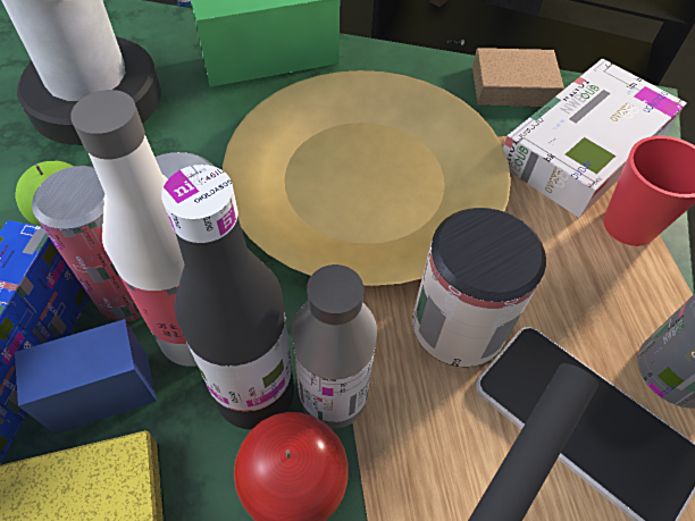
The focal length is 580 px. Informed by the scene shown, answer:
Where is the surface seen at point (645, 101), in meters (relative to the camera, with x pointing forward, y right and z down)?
(0.567, 0.285, -0.152)

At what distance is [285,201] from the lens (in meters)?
0.53

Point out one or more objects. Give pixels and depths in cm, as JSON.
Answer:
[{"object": "bottle", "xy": [334, 346], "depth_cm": 32.1}, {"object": "cup", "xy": [649, 203], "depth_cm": 46.8}]

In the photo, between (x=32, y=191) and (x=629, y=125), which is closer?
(x=32, y=191)

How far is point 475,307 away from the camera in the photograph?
1.220 ft

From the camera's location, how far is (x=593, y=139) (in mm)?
538

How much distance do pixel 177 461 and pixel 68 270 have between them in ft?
0.55

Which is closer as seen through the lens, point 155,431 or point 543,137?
point 155,431

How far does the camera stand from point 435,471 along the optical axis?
408mm

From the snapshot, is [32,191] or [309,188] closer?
[32,191]

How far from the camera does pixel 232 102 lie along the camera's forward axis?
0.61 metres

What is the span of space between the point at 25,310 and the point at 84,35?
0.26 meters

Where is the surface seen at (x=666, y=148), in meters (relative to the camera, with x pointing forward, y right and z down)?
(0.491, 0.263, -0.093)

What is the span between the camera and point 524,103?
2.015 feet

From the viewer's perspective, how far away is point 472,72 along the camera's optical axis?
647 mm

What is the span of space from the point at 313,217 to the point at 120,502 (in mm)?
275

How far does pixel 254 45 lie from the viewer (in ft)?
1.97

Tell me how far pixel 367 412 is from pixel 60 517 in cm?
21.3
